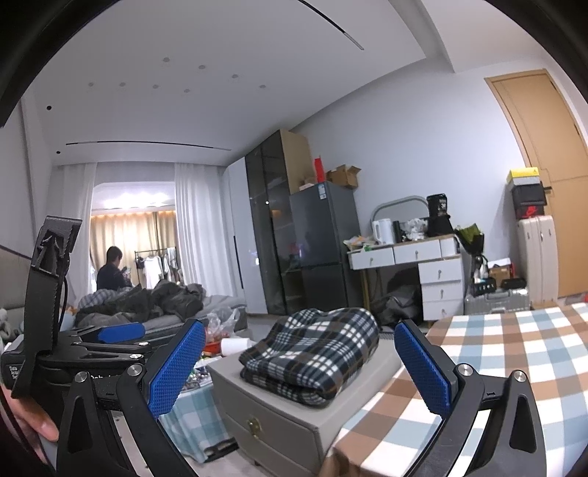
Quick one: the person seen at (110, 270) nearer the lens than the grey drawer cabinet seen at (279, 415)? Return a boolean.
False
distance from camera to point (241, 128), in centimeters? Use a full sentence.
Looking through the camera, point (241, 128) is about 252 centimeters away.
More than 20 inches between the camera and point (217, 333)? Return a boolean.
True
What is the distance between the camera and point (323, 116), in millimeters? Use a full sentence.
The depth of point (323, 116) is 2465 millimeters.
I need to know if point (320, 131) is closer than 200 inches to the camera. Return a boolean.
True
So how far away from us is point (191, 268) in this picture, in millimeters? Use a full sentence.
In camera coordinates, point (191, 268) has a depth of 2828 millimeters.
